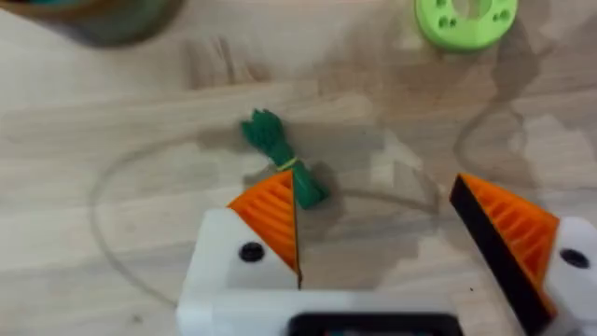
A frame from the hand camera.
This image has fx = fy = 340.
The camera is 31.2 cm above the tabletop.
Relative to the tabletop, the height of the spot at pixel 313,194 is 2.4 cm.
